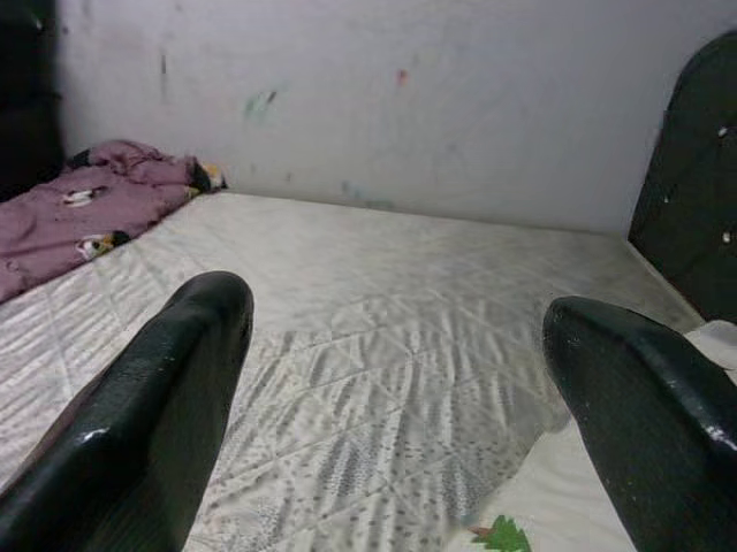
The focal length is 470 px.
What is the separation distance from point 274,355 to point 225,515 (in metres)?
0.291

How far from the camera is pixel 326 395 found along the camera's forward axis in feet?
2.249

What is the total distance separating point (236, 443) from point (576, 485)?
1.308ft

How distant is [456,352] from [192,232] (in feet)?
2.534

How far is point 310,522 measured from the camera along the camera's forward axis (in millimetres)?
503

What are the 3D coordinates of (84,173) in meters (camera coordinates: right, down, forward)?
(-0.894, -0.315, 1.420)

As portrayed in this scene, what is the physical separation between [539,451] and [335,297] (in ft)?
1.811

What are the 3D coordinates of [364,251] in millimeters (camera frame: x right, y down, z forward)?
(-27, -61, 1172)

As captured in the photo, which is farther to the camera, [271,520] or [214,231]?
[214,231]

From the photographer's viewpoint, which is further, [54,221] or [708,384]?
[54,221]

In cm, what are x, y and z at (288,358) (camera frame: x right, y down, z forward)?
(-14.1, 13.5, 75.9)

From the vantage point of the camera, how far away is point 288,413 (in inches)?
25.44

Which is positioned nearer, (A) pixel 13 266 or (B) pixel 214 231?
(A) pixel 13 266

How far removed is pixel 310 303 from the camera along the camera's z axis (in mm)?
923

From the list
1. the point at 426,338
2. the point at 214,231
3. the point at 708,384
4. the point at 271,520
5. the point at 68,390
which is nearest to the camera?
the point at 708,384

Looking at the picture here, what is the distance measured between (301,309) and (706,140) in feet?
3.113

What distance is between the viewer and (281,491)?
53.5 cm

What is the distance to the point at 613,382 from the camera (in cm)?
7.6

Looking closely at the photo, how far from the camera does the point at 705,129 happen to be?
1.031 meters

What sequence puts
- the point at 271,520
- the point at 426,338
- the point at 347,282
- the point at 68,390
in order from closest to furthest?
the point at 271,520 → the point at 68,390 → the point at 426,338 → the point at 347,282

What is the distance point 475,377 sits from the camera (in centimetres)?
74.8

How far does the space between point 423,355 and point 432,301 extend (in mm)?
192

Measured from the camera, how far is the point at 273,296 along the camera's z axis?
0.937m
